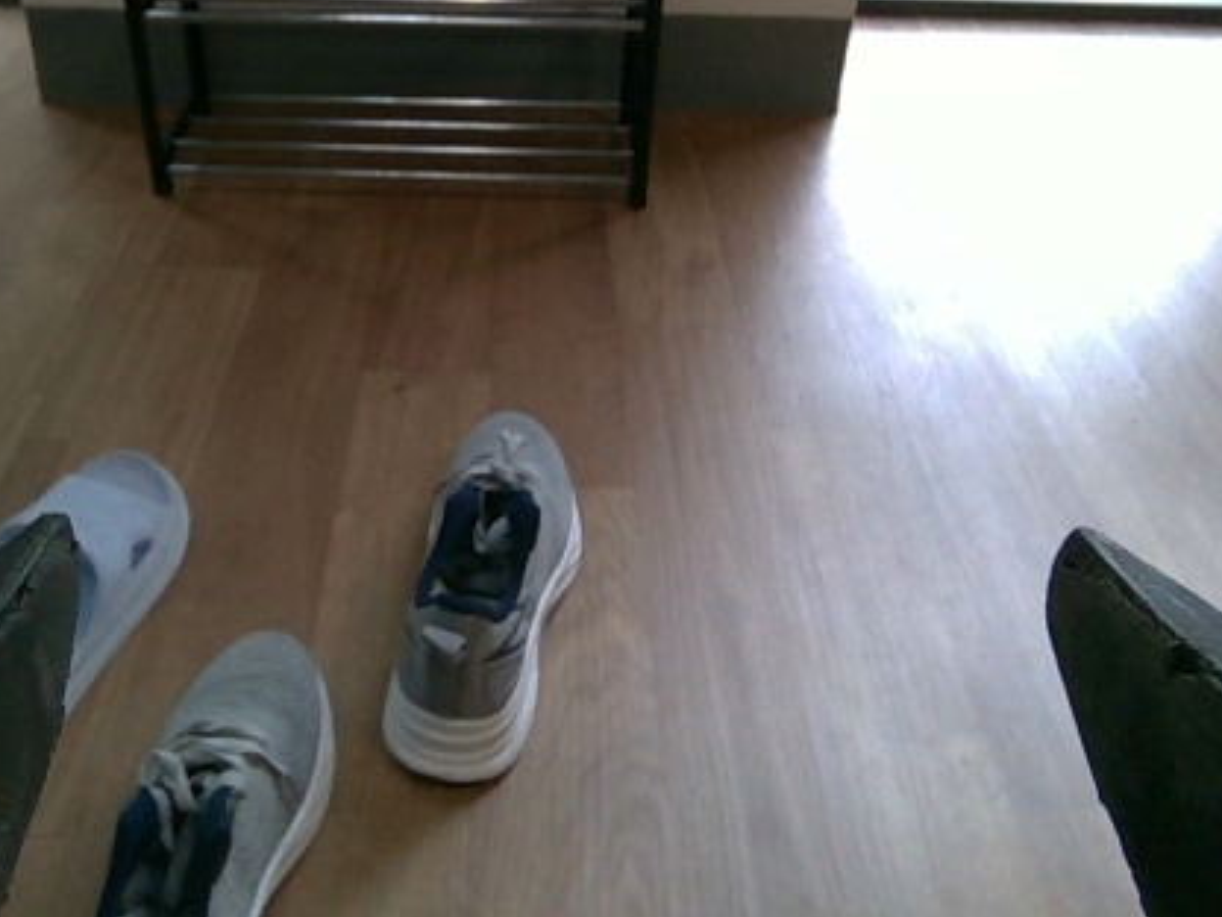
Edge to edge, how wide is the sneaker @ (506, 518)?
80 mm
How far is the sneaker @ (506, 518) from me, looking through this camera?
682 mm
